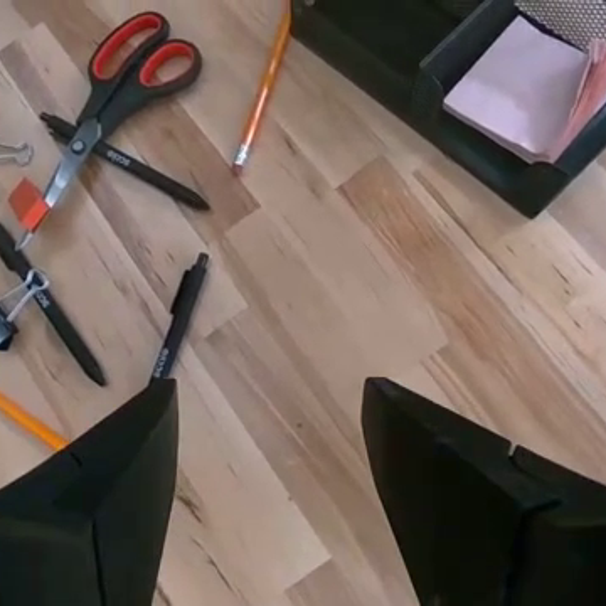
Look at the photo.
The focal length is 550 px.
Does a rightward nudge carry the scissors away from the centre or toward the centre of the image?
A. away from the centre
B. toward the centre
B.
Is the pixel column number of the scissors higher than that of the image's centre column?
A. yes
B. no
B.
